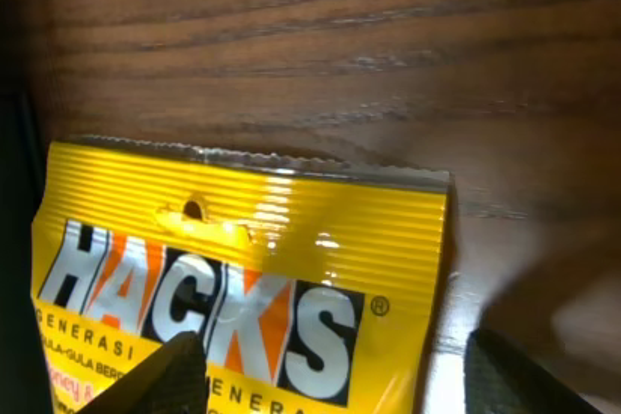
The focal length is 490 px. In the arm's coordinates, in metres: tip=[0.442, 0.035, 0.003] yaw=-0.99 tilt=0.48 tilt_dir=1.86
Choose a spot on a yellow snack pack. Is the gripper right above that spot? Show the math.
Yellow snack pack: at (269, 252)
Spot straight below the gripper: (329, 367)
Gap right in the image ≈ -0.016 m
Gap up in the image ≈ 0.020 m
Image right, in the arm's axes = (cos(yaw), sin(yaw)) = (cos(-0.99), sin(-0.99)) = (0.549, -0.836)
Image up, in the arm's axes = (-sin(yaw), cos(yaw)) = (0.836, 0.549)
Move = gap right · image right + gap up · image up = -0.016 · (0.549, -0.836) + 0.020 · (0.836, 0.549) = (0.008, 0.024) m
Goal = tip + move = (0.442, 0.035) + (0.008, 0.024) = (0.450, 0.059) m
Distance to move = √(0.008² + 0.024²) = 0.025 m
Lined up (within 0.02 m)? 0.025 ≥ 0.02, so no
